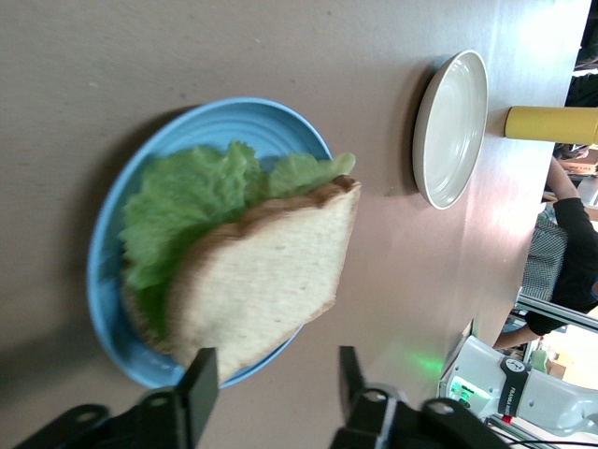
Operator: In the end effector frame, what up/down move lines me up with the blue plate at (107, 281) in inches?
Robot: Up by 1.2 inches.
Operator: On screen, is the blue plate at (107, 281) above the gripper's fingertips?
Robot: Yes.
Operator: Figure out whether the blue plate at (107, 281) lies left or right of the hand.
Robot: Left.
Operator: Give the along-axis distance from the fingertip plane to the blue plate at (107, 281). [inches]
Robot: About 1.3 inches.
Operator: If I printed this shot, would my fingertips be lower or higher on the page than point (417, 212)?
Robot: Lower.
